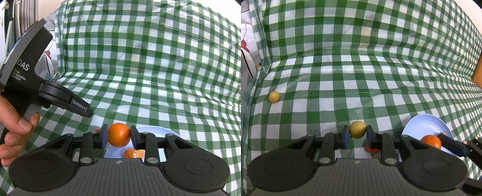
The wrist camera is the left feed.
0.08 m: is the orange at pixel (118, 135) farther than that from the camera?
A) No B) Yes
Answer: B
What's the camera depth reading for the spot at (214, 113)?
A) 0.315 m B) 0.151 m C) 0.653 m D) 0.073 m
Answer: A
What's the camera's distance to the spot at (125, 41)?
A) 0.401 m B) 0.085 m C) 0.869 m D) 0.185 m
Answer: A
